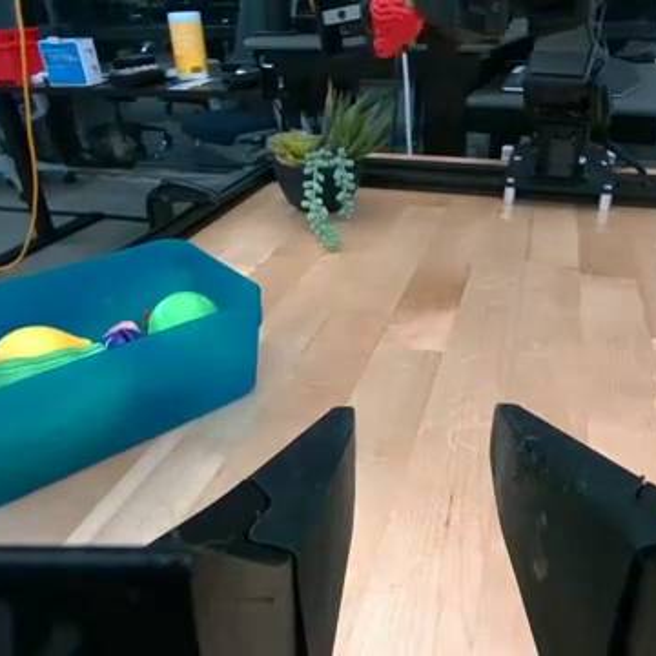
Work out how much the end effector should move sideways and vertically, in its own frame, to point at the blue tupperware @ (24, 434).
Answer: You'd move 17.4 cm to the left and 8.6 cm down.
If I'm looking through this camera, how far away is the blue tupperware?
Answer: The depth is 28.1 cm.
